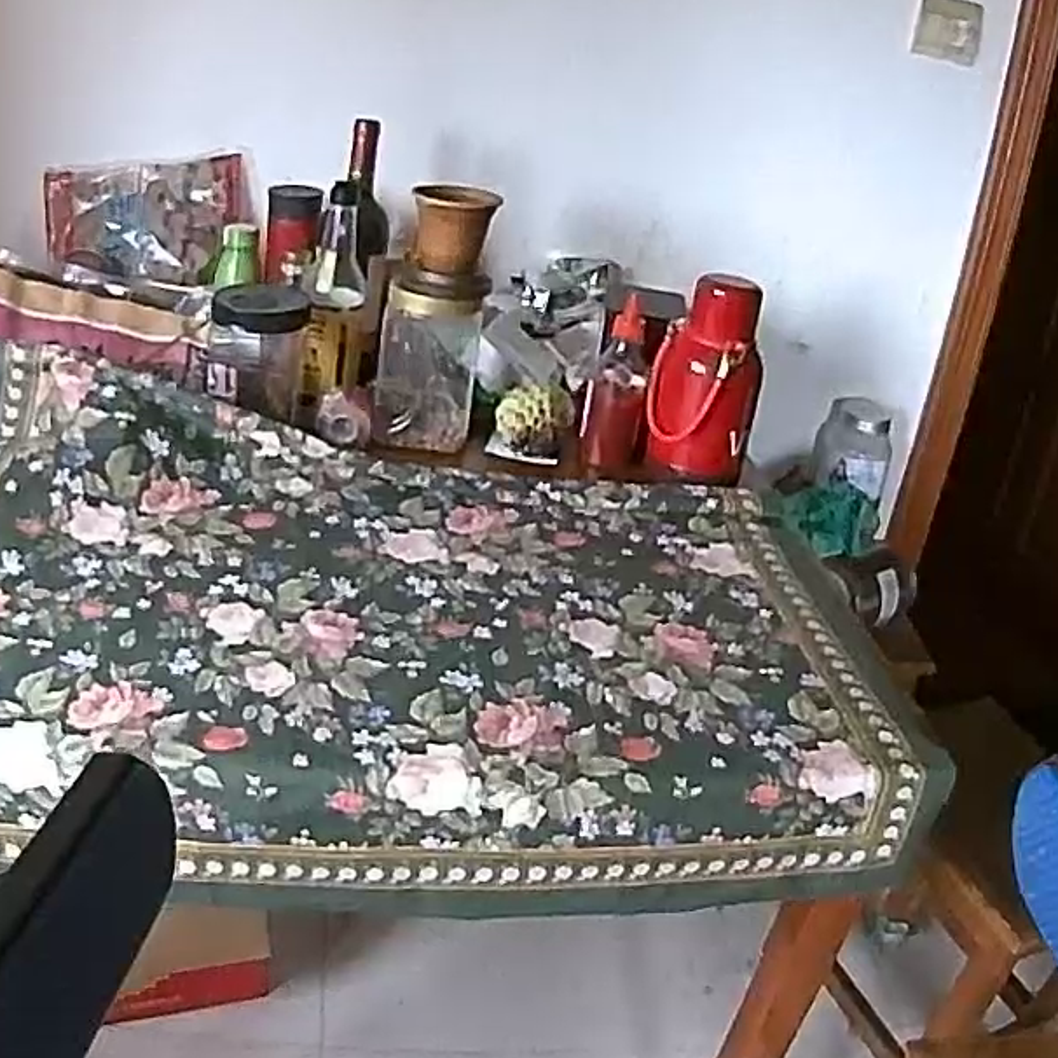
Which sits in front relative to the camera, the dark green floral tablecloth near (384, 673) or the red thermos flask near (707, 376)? the dark green floral tablecloth
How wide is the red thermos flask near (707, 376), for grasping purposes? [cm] 10.3 cm
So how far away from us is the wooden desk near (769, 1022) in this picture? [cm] 84.0 cm
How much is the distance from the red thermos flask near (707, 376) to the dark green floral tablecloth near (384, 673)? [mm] 442 mm
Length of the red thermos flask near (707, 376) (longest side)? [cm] 19.7 cm
